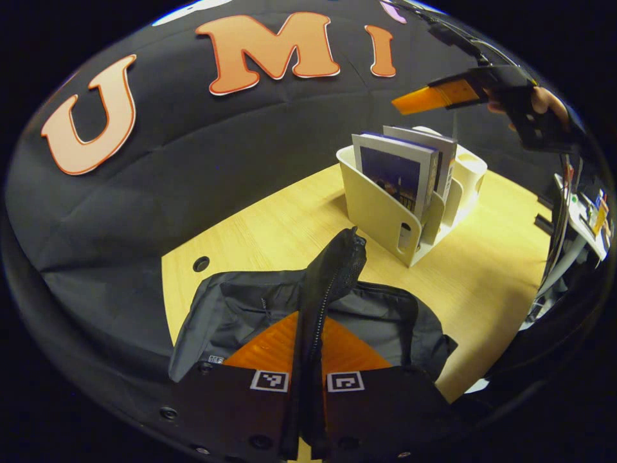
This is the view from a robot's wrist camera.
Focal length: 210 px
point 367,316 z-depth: 29.0cm.
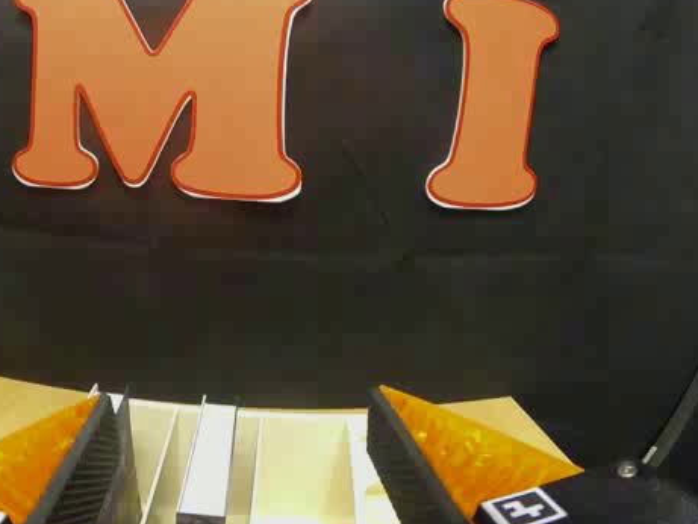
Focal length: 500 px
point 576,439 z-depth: 82.8cm.
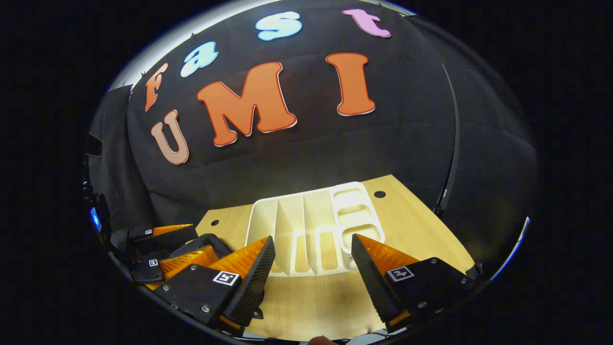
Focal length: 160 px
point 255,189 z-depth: 69.2cm.
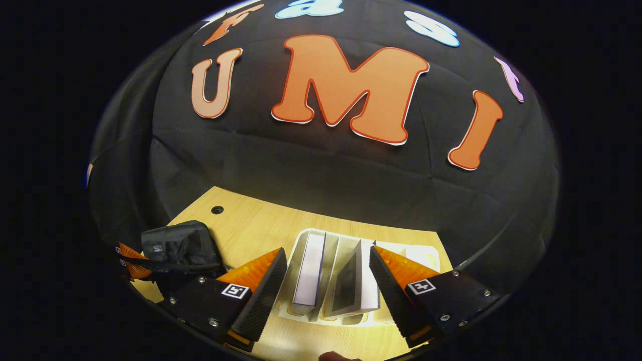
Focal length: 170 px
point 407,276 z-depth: 8.3cm.
